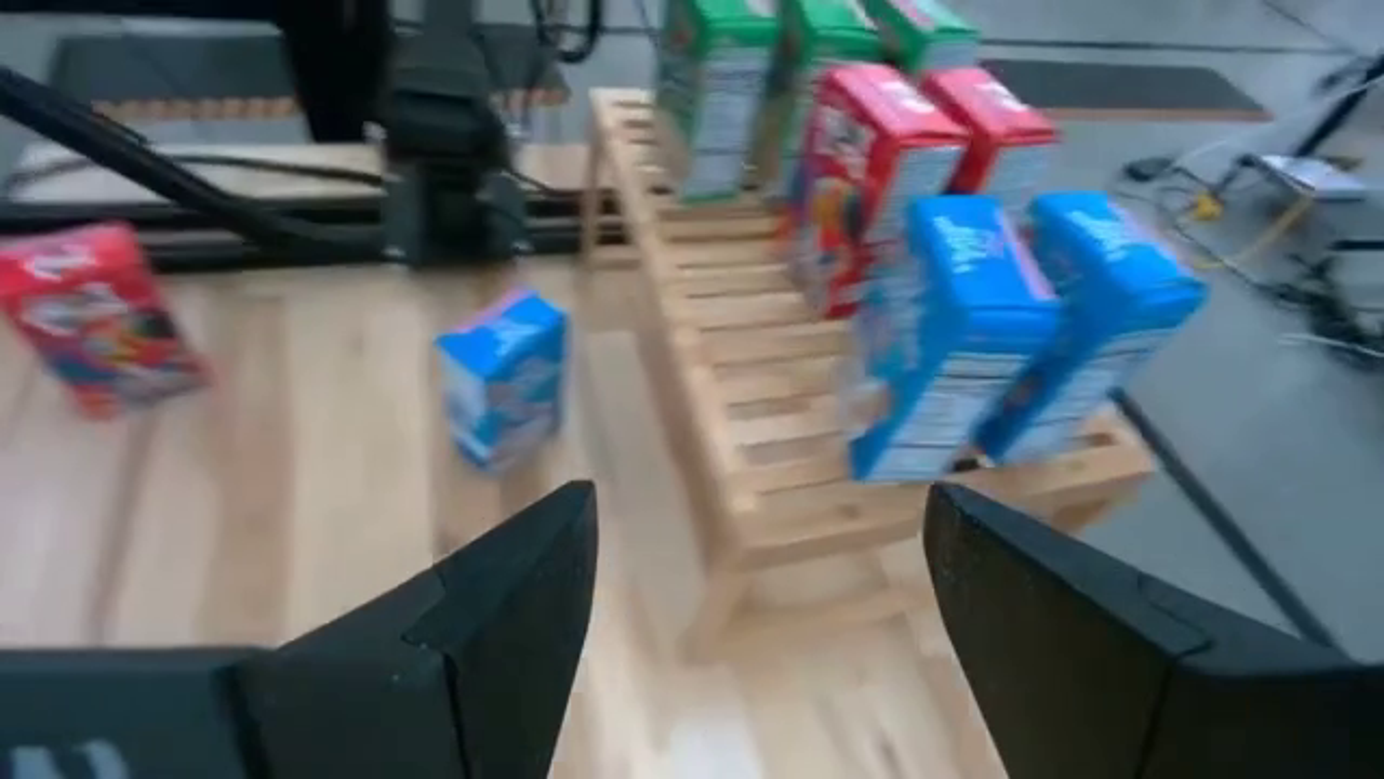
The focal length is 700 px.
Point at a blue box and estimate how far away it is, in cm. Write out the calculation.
Pixel: (507, 347)
Opposite edges: (445, 391), (562, 373)
Apparent size = √((562 - 445)² + (391 - 373)²) = 118 px
Physical size ≈ 8.0 cm
Depth = focal length · physical size / apparent size = 700 · 8.0 / 118 = 47.5 cm
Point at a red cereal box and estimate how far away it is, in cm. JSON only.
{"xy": [78, 291], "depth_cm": 42.1}
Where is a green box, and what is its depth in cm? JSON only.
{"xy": [719, 35], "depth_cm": 38.9}
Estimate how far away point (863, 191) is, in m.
0.36
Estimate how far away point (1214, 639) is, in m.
0.06
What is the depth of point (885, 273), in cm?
32.1
